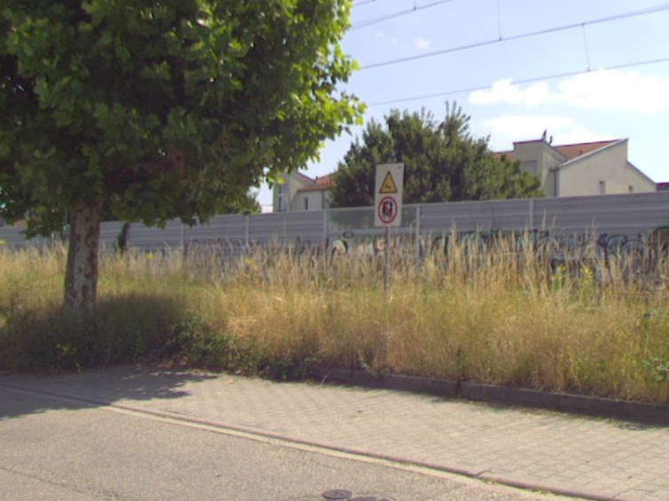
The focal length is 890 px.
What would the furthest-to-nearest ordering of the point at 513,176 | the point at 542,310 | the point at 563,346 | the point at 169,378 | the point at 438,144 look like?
the point at 513,176
the point at 438,144
the point at 169,378
the point at 542,310
the point at 563,346

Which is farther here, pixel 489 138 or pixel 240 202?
pixel 489 138

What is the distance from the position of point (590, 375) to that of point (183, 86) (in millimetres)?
6084

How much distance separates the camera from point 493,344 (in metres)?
9.49

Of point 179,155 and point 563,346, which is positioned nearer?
point 563,346

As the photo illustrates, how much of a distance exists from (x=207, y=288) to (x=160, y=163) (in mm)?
2900

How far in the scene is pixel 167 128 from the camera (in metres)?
10.1

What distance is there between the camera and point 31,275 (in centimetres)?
1806

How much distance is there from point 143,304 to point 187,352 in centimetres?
221

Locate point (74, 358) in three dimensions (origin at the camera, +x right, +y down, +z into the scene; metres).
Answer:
(-3.38, 1.36, 11.66)

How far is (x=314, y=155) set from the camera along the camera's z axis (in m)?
11.6

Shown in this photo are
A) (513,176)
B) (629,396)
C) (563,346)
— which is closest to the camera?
(629,396)

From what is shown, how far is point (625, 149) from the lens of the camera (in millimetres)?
58157

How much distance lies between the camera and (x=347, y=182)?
39.1 meters

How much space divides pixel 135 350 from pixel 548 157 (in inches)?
1743

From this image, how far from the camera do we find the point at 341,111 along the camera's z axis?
10.8 metres

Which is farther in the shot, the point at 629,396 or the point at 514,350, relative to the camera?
the point at 514,350

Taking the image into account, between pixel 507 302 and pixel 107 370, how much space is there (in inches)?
210

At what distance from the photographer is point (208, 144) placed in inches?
416

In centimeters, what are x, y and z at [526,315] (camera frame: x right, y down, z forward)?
(215, 70, 988)

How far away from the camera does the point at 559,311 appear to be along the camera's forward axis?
9.10 meters

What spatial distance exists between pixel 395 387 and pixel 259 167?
3.30 metres

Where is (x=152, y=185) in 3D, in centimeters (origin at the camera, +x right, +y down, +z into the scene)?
(-226, -79, 1114)
